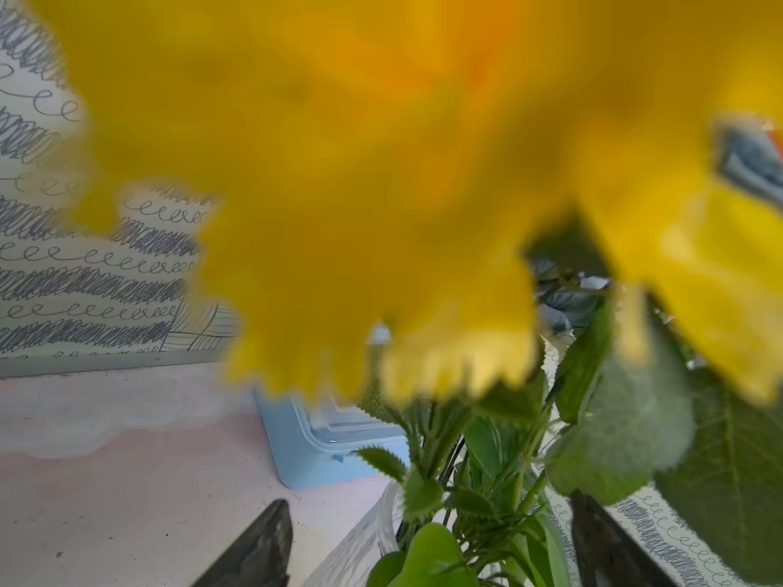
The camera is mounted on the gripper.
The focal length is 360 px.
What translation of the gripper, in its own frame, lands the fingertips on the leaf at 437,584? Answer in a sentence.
It's 0.2 cm right, 4.5 cm down and 0.9 cm forward.

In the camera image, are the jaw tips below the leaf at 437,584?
No.

